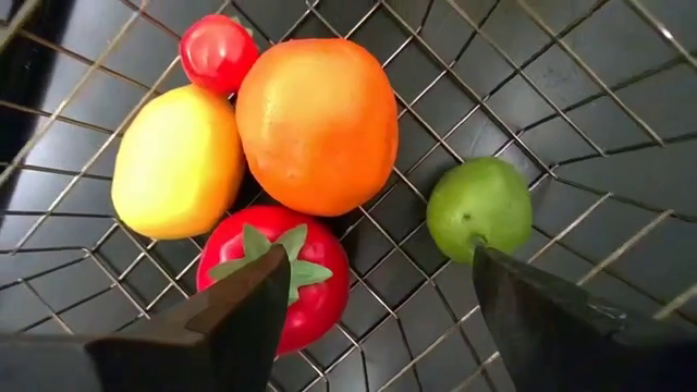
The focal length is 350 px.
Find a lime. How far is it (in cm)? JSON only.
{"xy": [478, 207], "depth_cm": 14.6}
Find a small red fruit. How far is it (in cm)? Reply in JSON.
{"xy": [218, 49], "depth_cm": 14.8}
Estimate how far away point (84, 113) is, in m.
0.216
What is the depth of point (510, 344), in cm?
8.5
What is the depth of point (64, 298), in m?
0.228
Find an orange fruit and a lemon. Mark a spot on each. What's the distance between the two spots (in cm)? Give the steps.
Orange fruit: at (316, 120), depth ≈ 13.0 cm
Lemon: at (174, 163), depth ≈ 15.2 cm
Difference across the image ≈ 6.5 cm
Depth difference = 15.2 - 13.0 = 2.2 cm
Distance = √(difference across the image² + depth difference²) = √(6.5² + 2.2²) = 6.9 cm
